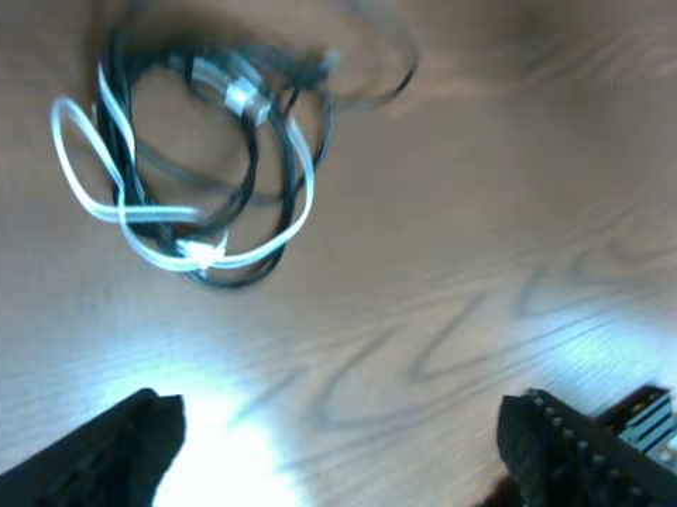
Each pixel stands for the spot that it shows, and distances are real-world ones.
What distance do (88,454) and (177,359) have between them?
0.254 meters

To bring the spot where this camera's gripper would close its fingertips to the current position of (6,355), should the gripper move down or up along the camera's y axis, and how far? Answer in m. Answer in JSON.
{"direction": "down", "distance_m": 0.025}

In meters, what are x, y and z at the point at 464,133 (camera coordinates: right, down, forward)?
(0.118, -0.112, 0.426)

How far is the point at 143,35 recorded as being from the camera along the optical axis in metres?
0.295

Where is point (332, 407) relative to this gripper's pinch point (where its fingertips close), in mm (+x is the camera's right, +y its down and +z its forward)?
(-5, 90, 271)

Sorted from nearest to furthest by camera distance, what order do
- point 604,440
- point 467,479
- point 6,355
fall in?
point 604,440, point 6,355, point 467,479

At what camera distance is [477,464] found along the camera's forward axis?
0.443 metres

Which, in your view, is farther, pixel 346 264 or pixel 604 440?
pixel 346 264

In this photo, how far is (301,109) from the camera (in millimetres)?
348

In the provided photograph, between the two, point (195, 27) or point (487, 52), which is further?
point (487, 52)

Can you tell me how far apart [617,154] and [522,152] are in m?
0.166

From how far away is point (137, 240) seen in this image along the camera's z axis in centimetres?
29.6

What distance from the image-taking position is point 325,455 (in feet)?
1.194

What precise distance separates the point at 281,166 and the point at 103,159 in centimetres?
11.8

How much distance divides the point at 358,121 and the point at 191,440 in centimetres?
27.0

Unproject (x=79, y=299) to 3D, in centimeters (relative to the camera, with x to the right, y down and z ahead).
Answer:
(-15.9, 2.8, 28.1)

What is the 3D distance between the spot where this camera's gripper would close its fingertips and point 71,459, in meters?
0.049

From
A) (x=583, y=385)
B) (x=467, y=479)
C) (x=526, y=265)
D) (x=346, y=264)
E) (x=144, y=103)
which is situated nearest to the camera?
(x=144, y=103)

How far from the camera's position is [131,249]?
0.295 m

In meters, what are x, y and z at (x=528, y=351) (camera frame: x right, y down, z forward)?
(0.198, 0.102, 0.474)

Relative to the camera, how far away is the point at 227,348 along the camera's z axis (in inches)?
12.83

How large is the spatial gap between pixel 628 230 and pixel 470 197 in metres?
0.263

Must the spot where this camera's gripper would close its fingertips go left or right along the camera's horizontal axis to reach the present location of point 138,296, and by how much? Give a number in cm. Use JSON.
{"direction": "left", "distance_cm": 12.9}

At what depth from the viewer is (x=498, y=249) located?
449mm

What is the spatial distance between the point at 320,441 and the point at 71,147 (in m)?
0.273

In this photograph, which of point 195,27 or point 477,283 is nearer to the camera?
point 195,27

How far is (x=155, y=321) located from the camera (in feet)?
0.992
